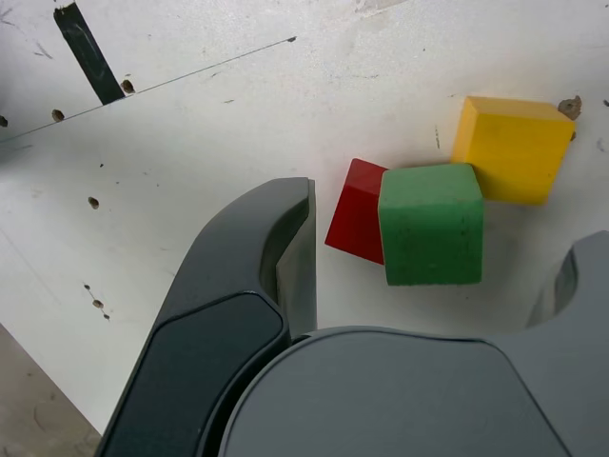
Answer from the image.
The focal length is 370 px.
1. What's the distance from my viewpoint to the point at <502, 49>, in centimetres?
17.8
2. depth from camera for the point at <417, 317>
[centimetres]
27.6
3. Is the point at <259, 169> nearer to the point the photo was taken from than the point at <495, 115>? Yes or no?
No
